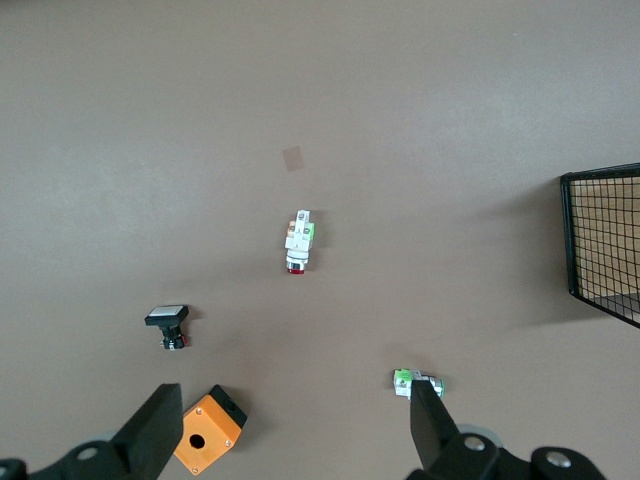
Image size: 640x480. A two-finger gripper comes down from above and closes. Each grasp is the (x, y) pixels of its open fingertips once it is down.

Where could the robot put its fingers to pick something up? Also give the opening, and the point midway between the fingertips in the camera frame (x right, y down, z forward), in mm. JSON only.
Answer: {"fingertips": [[152, 302], [190, 351]], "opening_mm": 89, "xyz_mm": [-219, 119, 559]}

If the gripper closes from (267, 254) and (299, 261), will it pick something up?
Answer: No

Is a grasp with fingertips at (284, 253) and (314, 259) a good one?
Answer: Yes

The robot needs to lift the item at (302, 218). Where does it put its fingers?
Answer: [[281, 237], [318, 244]]

